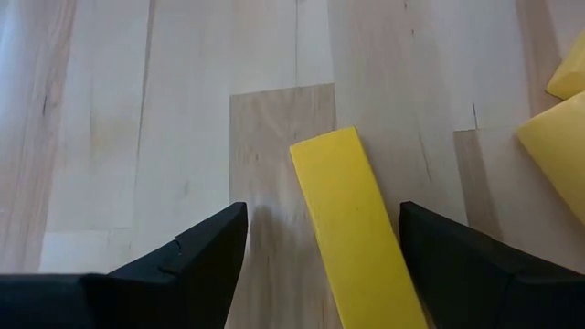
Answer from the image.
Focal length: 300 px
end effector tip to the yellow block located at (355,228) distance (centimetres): 1.9
